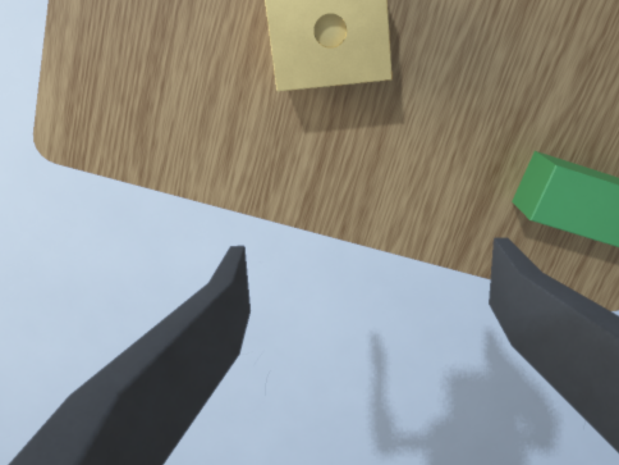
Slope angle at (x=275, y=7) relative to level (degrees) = 0
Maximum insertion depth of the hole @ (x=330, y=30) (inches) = 0.4
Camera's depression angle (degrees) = 67
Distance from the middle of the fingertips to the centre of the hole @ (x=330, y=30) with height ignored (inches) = 2.5
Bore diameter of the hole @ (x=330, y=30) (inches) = 0.7
